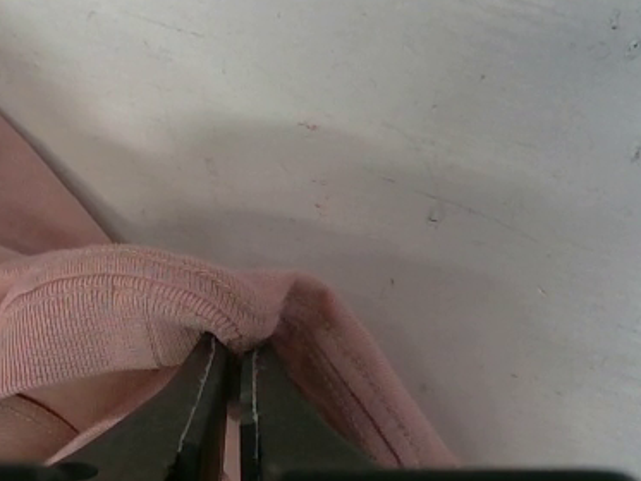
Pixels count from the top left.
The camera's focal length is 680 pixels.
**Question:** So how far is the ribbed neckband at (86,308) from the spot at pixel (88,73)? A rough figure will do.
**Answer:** My estimate is 92 mm.

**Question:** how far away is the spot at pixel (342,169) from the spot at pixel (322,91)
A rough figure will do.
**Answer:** Somewhere around 21 mm.

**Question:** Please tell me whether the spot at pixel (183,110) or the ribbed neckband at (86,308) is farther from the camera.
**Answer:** The spot at pixel (183,110) is deeper.

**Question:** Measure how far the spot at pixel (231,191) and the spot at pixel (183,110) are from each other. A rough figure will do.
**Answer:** Straight line: 27 mm.

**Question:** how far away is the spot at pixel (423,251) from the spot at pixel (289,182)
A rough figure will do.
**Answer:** ~41 mm

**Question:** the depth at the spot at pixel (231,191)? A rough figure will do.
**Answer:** Approximately 194 mm.

